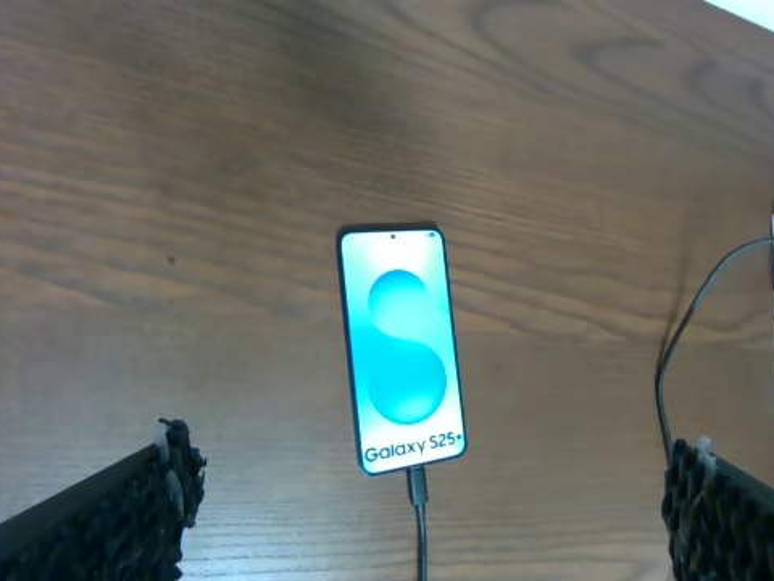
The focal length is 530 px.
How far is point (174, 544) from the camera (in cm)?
9.5
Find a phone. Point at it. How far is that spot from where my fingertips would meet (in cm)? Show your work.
Where the fingertips would meet: pixel (431, 477), depth ≈ 9.5 cm
Phone: pixel (394, 280), depth ≈ 34.7 cm
Ahead = object depth − fingertip depth = 34.7 − 9.5 = 25.2 cm
Right of the fingertips ≈ -2.7 cm
Down from the fingertips ≈ -4.1 cm
Distance = √(ahead² + right² + down²) = √(25.2² + (-2.7)² + (-4.1)²) = 25.7 cm
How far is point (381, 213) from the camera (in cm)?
36.0
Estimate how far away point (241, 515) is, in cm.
30.4
